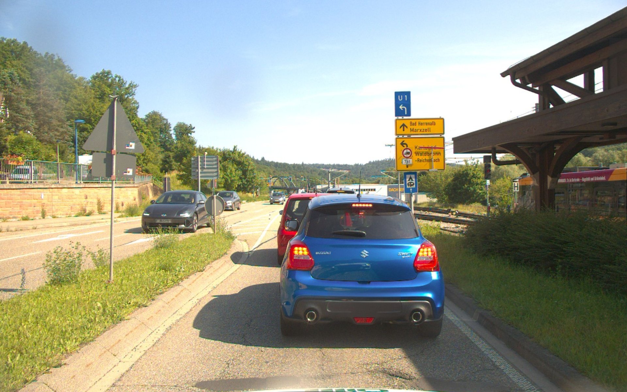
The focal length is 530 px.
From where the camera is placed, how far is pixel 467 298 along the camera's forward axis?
7208mm

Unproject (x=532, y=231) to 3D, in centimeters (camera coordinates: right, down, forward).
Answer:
(366, 63, 902)

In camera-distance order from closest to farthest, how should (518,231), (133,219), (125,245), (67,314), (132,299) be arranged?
(67,314)
(132,299)
(518,231)
(125,245)
(133,219)

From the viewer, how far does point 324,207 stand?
548 cm

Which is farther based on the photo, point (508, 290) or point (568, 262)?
point (568, 262)

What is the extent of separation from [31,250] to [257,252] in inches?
231

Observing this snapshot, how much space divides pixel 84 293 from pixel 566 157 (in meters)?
11.3

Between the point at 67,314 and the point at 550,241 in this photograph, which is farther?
the point at 550,241

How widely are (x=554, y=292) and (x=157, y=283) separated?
18.2 ft

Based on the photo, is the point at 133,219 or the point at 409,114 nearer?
the point at 409,114

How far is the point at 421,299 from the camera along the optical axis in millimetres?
5126

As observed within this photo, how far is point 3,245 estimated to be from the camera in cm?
1474

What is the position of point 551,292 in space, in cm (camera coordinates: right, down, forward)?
(314, 128, 713)

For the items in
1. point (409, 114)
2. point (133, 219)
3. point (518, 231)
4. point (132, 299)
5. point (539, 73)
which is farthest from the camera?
point (133, 219)

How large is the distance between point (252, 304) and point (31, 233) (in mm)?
14349

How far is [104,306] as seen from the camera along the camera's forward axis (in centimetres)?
593

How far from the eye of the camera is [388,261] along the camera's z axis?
5234mm

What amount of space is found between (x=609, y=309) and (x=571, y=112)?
4124mm

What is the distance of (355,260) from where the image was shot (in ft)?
17.1

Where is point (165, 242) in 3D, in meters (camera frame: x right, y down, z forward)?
(-3.45, 1.07, 11.88)

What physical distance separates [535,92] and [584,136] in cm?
182

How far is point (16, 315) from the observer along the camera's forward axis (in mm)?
5595

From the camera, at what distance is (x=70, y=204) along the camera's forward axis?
88.8 ft
